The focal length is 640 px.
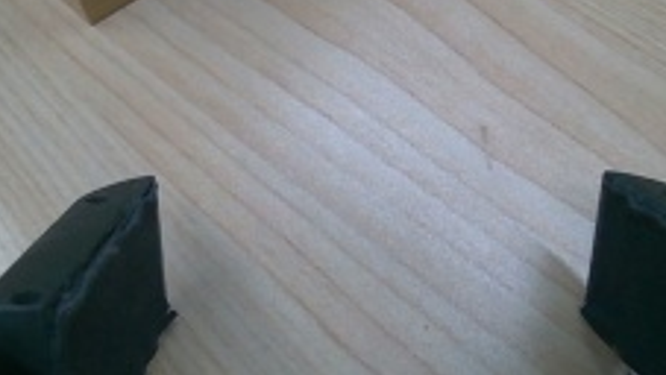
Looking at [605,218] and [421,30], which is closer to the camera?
[605,218]

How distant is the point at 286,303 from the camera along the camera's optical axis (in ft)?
0.343

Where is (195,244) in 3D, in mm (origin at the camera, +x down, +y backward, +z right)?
(10, -109, -24)

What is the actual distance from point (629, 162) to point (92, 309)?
0.097 m

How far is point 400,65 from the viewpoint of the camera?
12.8 cm

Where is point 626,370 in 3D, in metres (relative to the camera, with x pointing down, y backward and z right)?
(0.028, -0.100, 0.045)

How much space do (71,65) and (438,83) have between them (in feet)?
0.241

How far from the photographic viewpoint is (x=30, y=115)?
0.121m

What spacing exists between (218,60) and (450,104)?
4.7 centimetres

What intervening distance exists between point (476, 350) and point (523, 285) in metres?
0.014

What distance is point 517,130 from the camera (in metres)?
0.121

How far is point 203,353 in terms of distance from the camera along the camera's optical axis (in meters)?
0.100

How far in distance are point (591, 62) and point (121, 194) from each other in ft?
0.315

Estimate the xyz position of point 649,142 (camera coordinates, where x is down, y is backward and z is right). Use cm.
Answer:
(-0.9, -12.0, 6.0)

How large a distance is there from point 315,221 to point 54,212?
46 mm

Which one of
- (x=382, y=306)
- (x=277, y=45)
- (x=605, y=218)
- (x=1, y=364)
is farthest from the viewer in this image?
(x=277, y=45)

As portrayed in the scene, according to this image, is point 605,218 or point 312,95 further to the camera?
point 312,95

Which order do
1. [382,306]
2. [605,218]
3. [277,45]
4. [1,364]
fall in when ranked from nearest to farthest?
[1,364] < [605,218] < [382,306] < [277,45]

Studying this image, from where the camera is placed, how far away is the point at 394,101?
124 millimetres

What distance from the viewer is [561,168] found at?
11.7 cm

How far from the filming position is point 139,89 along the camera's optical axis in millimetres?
125

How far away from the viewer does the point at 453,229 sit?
0.111 meters

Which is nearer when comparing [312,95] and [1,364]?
[1,364]
